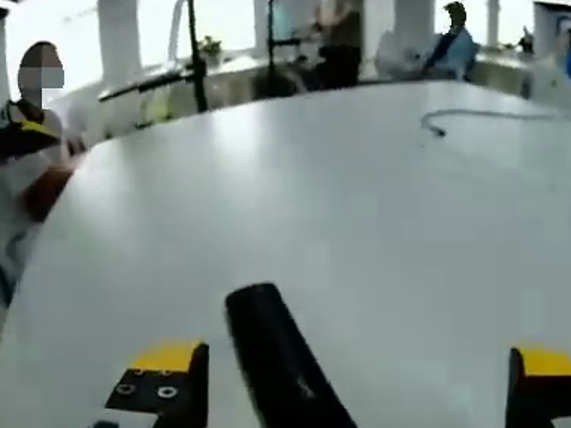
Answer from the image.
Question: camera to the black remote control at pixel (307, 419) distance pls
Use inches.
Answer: Maybe 4.9 inches.

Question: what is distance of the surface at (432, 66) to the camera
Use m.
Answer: 2.122 metres, roughly.

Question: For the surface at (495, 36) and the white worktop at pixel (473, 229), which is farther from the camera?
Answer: The surface at (495, 36) sits farther back.

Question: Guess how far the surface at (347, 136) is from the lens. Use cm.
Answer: That's 48.2 centimetres.

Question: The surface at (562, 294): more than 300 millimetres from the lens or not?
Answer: no

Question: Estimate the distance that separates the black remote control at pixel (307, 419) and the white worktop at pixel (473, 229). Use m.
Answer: About 0.212 metres, straight-line.

